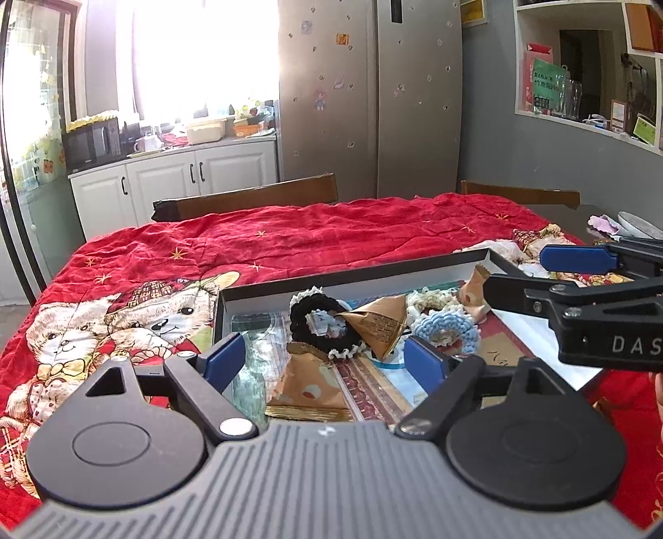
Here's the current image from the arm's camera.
spatial distance the point at [588, 265] to the shallow black-rimmed tray at [373, 278] = 210 mm
more distant of the light blue crochet scrunchie at [446, 331] / the cream scrunchie at [426, 300] = the cream scrunchie
farther target (the point at [383, 162], the shallow black-rimmed tray at [373, 278]) = the point at [383, 162]
